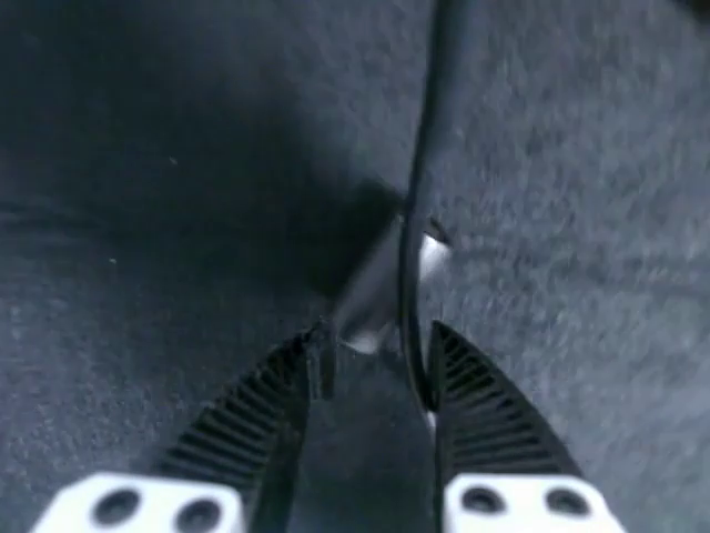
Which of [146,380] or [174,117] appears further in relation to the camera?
[146,380]

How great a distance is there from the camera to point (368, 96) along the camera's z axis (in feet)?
0.408

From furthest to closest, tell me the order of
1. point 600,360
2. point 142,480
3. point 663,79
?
point 600,360, point 663,79, point 142,480

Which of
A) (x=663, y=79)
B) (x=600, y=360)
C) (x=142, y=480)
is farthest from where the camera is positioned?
(x=600, y=360)

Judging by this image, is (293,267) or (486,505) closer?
(486,505)

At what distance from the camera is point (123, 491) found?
0.075 meters

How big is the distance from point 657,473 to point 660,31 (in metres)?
0.119

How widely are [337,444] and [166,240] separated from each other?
3.13 inches

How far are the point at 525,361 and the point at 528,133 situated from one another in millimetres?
61

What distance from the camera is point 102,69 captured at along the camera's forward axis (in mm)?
129

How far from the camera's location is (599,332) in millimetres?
134

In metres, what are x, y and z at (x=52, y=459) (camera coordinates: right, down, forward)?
(-0.106, 0.065, 0.169)

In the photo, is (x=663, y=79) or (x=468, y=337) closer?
(x=663, y=79)

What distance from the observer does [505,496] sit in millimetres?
77

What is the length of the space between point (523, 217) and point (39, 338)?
0.485 ft

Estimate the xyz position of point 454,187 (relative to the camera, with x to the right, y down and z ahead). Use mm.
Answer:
(22, -20, 129)

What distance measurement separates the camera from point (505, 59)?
0.389ft

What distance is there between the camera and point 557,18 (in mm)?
115

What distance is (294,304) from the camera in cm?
14.3

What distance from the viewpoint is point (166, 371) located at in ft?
0.503

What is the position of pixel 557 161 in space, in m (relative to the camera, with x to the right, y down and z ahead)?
(0.047, -0.026, 0.124)

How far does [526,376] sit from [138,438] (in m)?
0.123

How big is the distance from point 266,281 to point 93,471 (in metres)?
0.094
